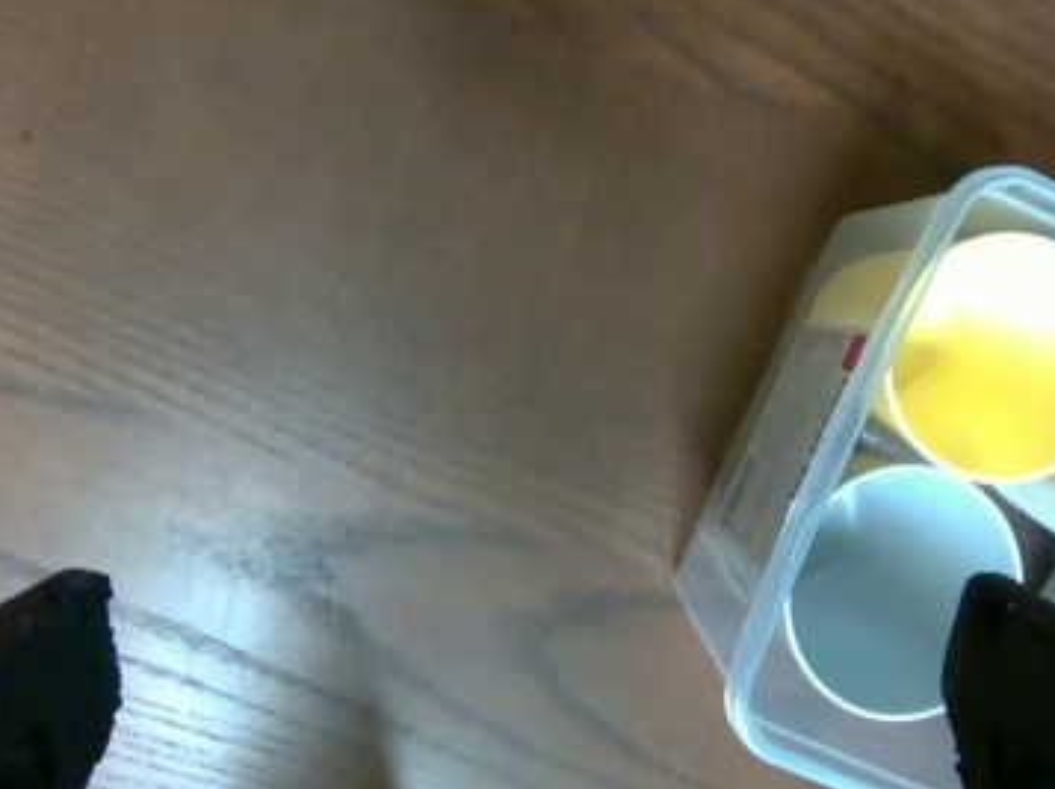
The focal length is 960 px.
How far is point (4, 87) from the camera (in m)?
0.327
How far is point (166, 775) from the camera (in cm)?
34.5
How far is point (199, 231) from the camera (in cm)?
33.9
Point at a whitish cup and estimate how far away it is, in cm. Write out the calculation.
Pixel: (914, 533)
Edge pixels: (831, 699), (959, 480)
Span in pixels = √((959 - 831)² + (699 - 480)²) = 254 px
Actual span ≈ 7.7 cm
Depth = focal length × actual span / span in pixels = 960 × 7.7 / 254 = 29.1 cm
